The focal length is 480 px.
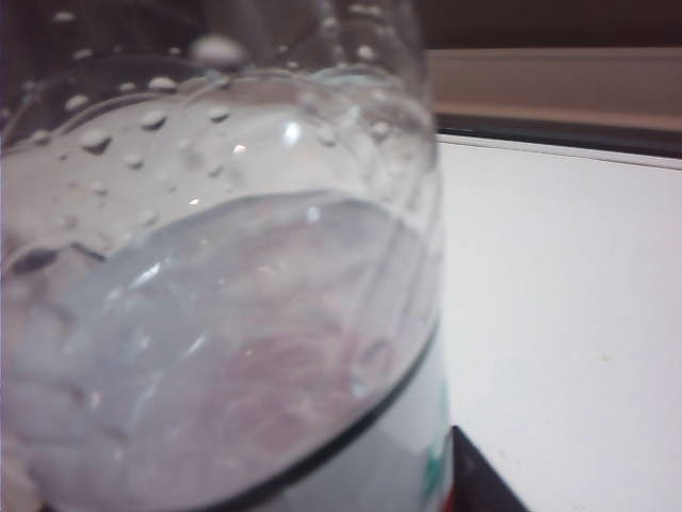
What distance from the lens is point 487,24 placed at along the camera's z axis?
19.58 inches

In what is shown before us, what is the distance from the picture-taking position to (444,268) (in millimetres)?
292

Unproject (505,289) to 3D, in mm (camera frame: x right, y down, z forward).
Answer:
(87, 19, 267)

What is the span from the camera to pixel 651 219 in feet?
0.979

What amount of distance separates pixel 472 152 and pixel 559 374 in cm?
25.6

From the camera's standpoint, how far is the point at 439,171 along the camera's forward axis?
40.7 cm

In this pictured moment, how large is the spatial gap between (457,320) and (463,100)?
34.2cm

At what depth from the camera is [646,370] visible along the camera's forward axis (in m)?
0.208

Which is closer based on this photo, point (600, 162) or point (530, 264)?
point (530, 264)

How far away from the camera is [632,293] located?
0.813ft

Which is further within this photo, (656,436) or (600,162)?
(600,162)

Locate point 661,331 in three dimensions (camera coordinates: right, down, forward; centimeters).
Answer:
(14.5, 3.5, 22.5)

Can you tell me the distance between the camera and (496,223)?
325mm

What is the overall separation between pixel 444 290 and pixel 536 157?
0.186m

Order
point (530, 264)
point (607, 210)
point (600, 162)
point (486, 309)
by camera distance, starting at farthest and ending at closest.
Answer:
1. point (600, 162)
2. point (607, 210)
3. point (530, 264)
4. point (486, 309)

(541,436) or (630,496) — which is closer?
(630,496)

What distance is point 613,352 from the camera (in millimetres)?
219

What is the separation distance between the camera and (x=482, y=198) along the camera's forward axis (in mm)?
354

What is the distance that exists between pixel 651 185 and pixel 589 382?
190mm

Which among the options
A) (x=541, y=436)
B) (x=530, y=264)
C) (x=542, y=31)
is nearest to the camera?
(x=541, y=436)

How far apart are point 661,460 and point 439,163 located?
0.289m

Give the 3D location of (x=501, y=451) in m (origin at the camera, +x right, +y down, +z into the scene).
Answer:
(0.060, 0.076, 0.188)

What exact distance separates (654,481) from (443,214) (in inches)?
8.28
